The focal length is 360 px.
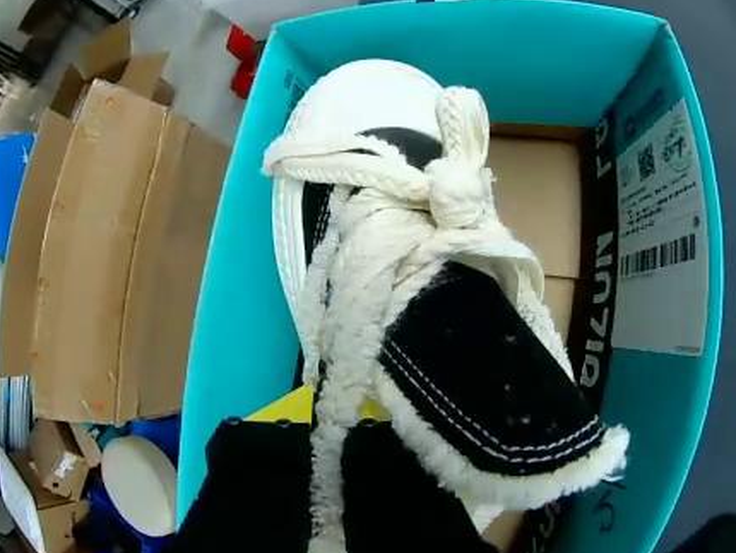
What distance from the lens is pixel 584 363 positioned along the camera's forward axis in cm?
19.1

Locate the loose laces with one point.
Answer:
(435, 178)

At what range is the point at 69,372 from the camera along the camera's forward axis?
0.342 m

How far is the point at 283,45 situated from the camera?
0.168 meters

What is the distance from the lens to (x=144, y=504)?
74.2cm

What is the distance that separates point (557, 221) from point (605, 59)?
124 millimetres

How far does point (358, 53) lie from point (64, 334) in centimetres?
46.0

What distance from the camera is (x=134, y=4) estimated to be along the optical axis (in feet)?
6.174

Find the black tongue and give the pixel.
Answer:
[488,358]

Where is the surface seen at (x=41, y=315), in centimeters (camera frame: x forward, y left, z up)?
(30.9, 39.6, -5.7)

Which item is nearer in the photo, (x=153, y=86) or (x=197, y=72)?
(x=153, y=86)

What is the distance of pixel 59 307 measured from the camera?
0.330 meters

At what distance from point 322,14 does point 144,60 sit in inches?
62.24

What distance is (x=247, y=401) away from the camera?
0.176 m

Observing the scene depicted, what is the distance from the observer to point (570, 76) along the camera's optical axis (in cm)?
16.0

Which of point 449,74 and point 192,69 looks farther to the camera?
point 192,69

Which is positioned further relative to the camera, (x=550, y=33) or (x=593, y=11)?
(x=550, y=33)

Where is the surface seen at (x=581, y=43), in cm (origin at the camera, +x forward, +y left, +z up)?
(13.2, -11.3, 11.5)

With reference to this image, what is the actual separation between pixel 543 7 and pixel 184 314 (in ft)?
1.899
